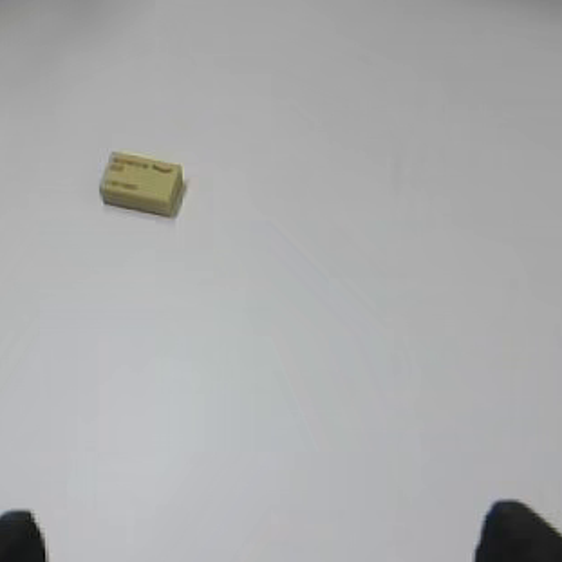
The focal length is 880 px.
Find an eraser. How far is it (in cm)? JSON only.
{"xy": [140, 183], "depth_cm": 38.1}
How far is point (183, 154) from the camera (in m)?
0.401
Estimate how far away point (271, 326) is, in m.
0.363
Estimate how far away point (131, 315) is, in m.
0.366
